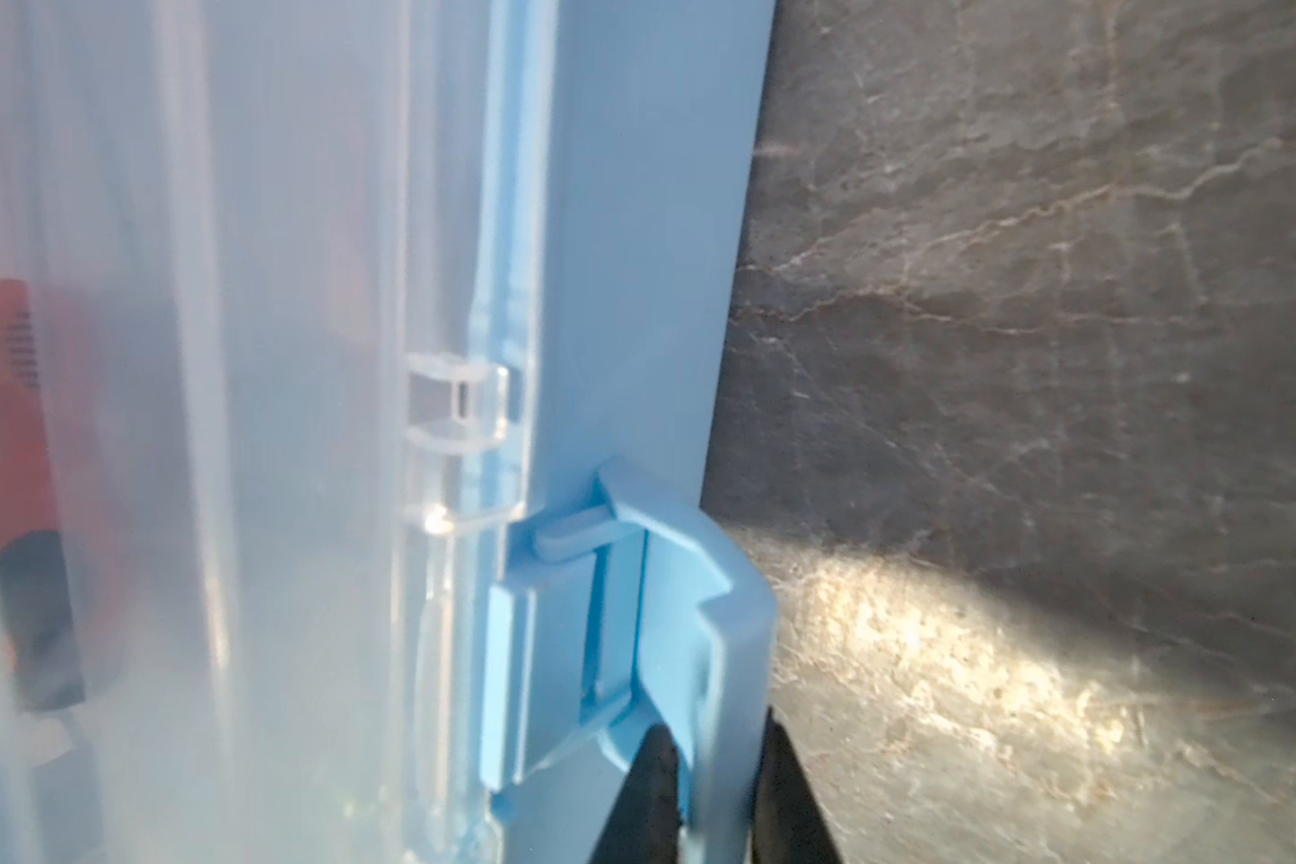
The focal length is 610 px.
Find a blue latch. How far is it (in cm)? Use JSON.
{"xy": [628, 605], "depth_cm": 9.9}
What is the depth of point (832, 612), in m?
0.14
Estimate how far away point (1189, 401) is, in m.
0.10
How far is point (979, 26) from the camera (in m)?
0.11
